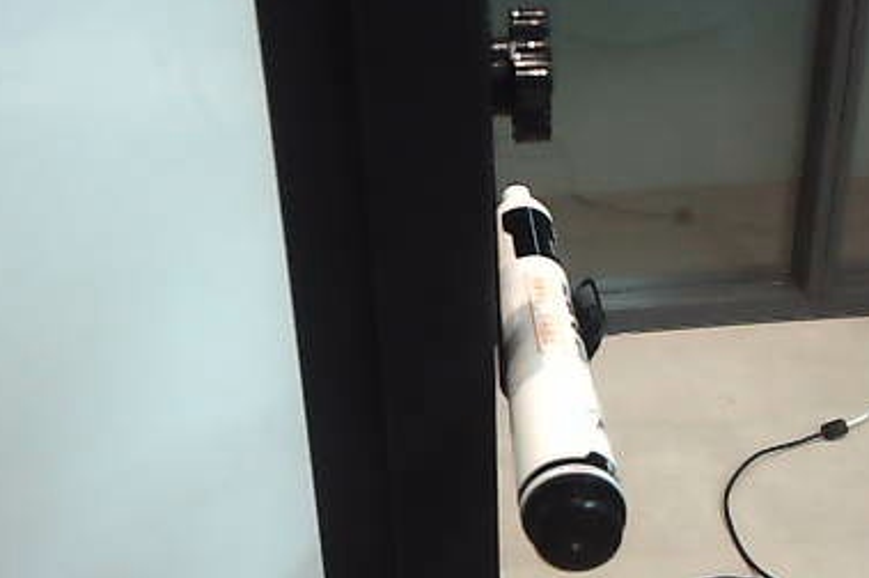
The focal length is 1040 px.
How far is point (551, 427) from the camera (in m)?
0.158
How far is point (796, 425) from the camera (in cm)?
166.3
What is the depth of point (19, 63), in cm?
16.9
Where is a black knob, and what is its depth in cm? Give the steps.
Location: (523, 53)
Endpoints: (521, 8), (521, 141)
Size in pixels = 141 − 8 = 133 px
Physical size ≈ 2.1 cm
Depth = focal length × physical size ÷ size in pixels = 1040 × 2.1 ÷ 133 = 16.4 cm
